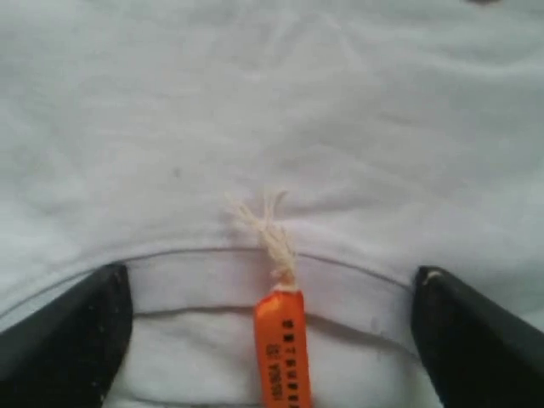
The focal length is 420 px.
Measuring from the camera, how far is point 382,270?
0.353 feet

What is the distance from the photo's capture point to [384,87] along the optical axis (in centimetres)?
10.5

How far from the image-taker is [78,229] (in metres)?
0.10

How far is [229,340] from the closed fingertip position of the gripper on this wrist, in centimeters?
1.9

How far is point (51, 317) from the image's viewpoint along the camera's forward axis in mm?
87

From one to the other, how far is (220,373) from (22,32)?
0.10 meters

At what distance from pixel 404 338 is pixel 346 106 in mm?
63

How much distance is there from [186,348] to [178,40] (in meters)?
0.08

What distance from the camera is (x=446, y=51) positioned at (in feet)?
0.34

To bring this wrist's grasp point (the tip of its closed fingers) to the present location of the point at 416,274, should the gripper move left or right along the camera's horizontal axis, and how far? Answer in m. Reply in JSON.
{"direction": "right", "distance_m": 0.037}

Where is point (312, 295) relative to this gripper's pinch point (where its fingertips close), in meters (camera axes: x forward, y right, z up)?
(-0.014, 0.009, 0.004)

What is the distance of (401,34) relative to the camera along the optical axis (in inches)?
4.03

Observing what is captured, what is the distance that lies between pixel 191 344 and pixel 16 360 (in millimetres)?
45

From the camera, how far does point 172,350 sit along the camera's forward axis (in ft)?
0.35

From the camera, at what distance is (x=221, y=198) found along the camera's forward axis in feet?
0.34

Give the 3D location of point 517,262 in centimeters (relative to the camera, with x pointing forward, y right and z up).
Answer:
(11.3, 6.6, -2.1)

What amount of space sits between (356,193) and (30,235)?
80 millimetres

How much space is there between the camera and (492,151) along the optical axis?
110mm

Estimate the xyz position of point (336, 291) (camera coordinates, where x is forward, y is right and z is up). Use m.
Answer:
(0.106, 0.017, -0.027)

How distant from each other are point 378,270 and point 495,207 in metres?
0.04

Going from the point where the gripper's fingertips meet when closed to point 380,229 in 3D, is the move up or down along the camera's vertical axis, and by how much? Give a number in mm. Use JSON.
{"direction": "up", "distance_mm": 21}

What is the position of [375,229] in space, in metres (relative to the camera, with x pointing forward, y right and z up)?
(0.107, 0.027, -0.011)
